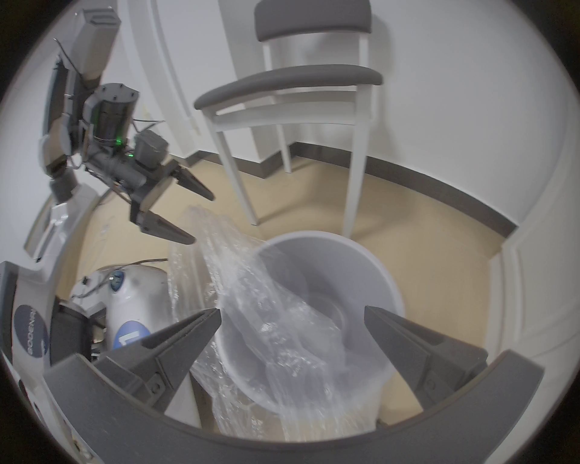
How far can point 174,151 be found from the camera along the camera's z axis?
3.579 ft

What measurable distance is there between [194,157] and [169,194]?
42.1 centimetres

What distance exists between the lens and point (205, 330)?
2.77 inches

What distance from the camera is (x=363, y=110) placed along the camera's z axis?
0.194 m

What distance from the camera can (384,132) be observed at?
1.690ft

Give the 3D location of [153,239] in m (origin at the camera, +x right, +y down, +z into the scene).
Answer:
(-0.699, 0.031, 0.637)

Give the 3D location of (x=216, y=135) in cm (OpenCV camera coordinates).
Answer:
(-18.3, -24.3, 32.9)

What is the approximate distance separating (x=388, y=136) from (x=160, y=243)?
1.119m

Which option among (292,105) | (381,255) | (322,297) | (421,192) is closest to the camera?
(292,105)

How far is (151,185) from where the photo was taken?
0.146 meters

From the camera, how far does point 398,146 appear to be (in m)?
0.515

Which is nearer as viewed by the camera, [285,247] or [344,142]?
[285,247]

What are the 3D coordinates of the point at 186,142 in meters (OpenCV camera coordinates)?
(-0.815, -0.711, 0.984)

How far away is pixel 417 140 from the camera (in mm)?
445

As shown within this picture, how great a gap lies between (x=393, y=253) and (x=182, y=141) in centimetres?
148.5

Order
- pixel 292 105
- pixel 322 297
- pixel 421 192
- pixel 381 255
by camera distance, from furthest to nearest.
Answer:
1. pixel 421 192
2. pixel 381 255
3. pixel 322 297
4. pixel 292 105

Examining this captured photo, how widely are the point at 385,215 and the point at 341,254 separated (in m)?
0.426

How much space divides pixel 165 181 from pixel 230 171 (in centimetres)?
26.4

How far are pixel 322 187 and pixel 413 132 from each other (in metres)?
0.448

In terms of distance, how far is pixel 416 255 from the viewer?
16.19 inches

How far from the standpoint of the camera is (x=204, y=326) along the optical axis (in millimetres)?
69

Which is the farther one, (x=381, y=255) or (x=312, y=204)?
(x=312, y=204)

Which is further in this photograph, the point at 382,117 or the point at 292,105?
the point at 382,117
